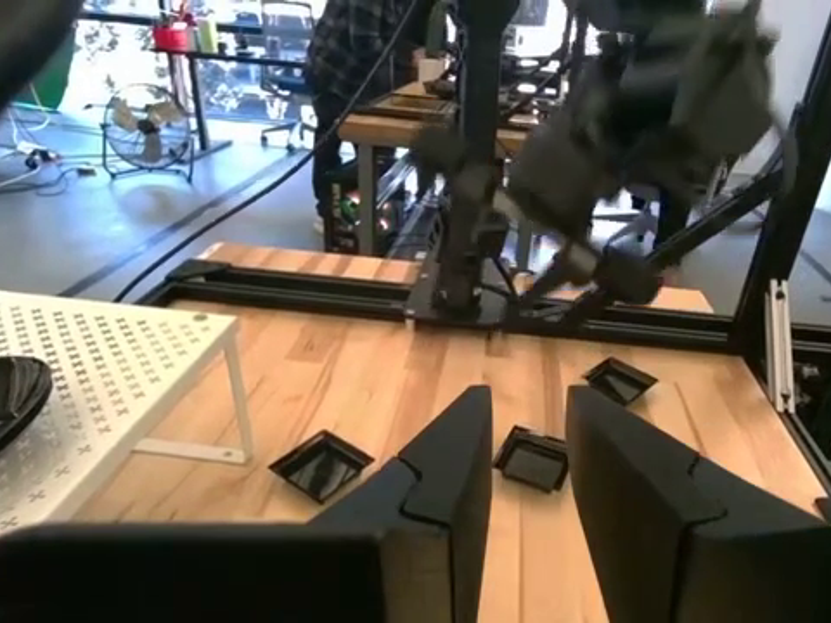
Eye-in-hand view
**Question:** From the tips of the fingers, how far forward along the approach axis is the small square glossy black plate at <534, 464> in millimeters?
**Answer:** 321 mm.

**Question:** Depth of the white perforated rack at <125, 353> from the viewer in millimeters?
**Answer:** 368 mm.

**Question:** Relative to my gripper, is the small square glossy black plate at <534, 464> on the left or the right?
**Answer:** Right.

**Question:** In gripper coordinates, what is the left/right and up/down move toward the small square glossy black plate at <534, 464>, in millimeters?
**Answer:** Right 35 mm, down 233 mm.

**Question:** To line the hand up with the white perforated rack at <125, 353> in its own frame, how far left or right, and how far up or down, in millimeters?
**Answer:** Left 246 mm, down 93 mm.

